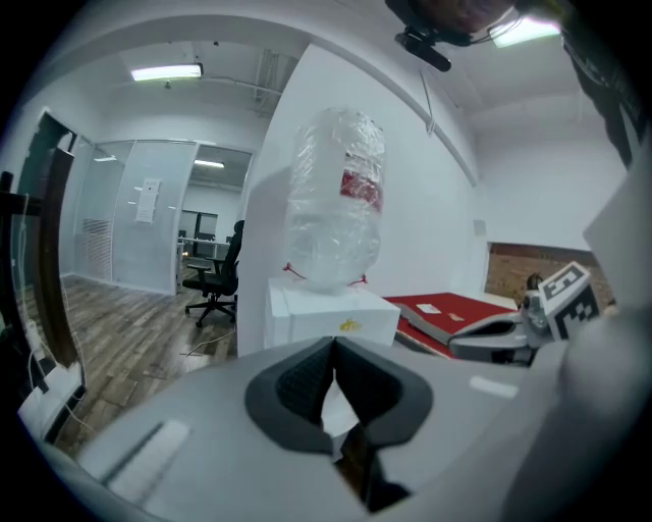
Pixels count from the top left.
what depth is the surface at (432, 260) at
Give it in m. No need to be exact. 1.03 metres.
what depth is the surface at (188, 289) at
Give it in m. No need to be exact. 1.85 metres.
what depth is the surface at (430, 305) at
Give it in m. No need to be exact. 0.74 metres.
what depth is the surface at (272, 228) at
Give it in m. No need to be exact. 0.48 metres.
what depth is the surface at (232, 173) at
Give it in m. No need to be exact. 3.02 metres.
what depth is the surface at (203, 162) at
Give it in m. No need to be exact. 2.47 metres.
